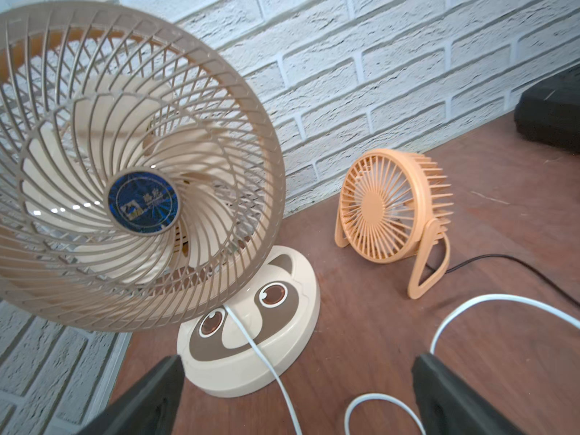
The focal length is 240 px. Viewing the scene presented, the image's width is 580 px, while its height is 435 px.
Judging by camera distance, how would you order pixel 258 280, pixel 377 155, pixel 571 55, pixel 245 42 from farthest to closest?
pixel 571 55
pixel 245 42
pixel 258 280
pixel 377 155

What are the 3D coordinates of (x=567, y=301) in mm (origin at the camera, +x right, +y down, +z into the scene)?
(264, 75, 218)

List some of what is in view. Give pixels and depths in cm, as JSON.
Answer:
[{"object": "big beige desk fan", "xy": [114, 195], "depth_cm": 18.4}]

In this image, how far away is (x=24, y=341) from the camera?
0.332 meters

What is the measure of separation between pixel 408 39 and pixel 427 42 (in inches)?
1.43

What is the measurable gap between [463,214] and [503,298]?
134mm

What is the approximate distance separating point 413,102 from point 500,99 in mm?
192

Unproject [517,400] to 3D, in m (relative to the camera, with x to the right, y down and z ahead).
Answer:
(0.183, 0.137, 0.184)

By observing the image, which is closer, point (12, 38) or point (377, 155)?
point (12, 38)

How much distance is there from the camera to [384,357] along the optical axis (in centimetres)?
24.3

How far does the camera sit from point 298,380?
260mm

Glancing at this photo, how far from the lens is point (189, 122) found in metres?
0.208

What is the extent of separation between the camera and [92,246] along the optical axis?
20.5cm

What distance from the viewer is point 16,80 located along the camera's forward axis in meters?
0.162

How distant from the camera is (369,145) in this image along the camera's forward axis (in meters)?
0.502

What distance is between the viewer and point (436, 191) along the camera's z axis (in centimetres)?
25.4

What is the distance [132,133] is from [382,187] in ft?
0.792

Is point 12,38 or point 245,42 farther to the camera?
point 245,42
